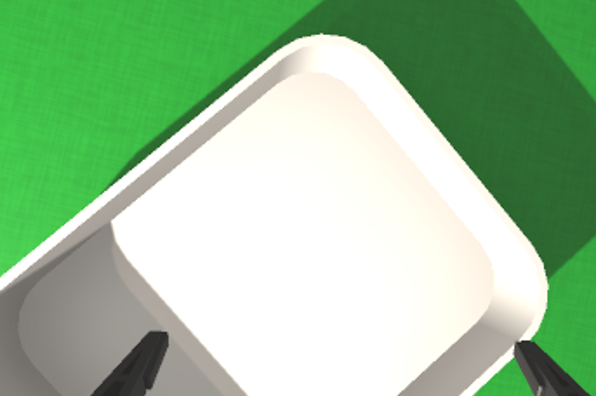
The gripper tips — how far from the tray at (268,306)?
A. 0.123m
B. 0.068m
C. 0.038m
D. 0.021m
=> A
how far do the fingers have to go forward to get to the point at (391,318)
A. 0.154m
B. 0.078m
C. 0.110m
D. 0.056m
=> C
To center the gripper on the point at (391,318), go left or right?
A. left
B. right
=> B
